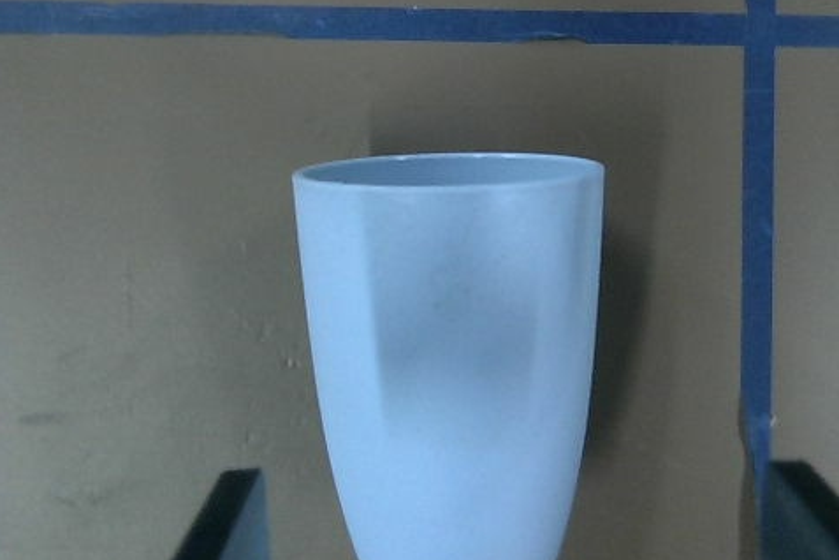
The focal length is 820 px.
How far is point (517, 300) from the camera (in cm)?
18.5
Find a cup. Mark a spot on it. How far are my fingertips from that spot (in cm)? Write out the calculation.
Where the fingertips would meet: at (509, 483), depth ≈ 16.0 cm
Cup: at (451, 265), depth ≈ 18.0 cm
Forward = object depth - fingertip depth = 18.0 - 16.0 = 2.0 cm
Right of the fingertips ≈ -1.1 cm
Down from the fingertips ≈ -4.1 cm
Straight-line distance = √(forward² + right² + down²) = √(2.0² + (-1.1)² + (-4.1)²) = 4.7 cm
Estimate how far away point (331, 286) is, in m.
0.19
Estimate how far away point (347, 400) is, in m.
0.20
